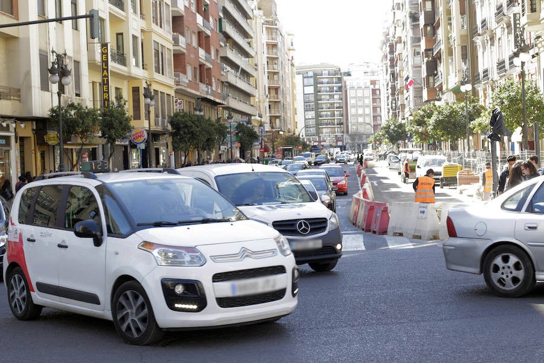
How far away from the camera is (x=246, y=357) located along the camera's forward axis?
6.70 m

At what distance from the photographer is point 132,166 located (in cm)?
4900

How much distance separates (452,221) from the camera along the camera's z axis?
32.6 feet

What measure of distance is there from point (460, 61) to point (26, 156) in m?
47.4

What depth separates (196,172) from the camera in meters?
13.7

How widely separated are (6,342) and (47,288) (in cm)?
85

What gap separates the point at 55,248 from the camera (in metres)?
8.41

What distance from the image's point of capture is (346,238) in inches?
732

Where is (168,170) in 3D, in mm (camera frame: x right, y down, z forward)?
(-1264, -137, 9578)

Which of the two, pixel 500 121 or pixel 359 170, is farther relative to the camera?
pixel 359 170

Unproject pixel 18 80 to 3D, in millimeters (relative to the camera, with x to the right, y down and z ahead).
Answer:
(-10285, -4082, 31672)

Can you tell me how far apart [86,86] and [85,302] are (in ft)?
103

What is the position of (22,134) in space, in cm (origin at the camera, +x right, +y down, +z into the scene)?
(-1048, -199, 3275)

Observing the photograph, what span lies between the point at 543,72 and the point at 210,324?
37762 mm

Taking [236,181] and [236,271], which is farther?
[236,181]

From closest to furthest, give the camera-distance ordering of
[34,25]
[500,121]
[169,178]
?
[169,178] → [500,121] → [34,25]

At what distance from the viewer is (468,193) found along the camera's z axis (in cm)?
3431

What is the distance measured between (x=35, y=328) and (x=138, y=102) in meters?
40.2

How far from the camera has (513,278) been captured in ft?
30.7

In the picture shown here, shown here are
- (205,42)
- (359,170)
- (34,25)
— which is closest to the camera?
(34,25)

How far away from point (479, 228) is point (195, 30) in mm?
57473

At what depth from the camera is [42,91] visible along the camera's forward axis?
32750 millimetres
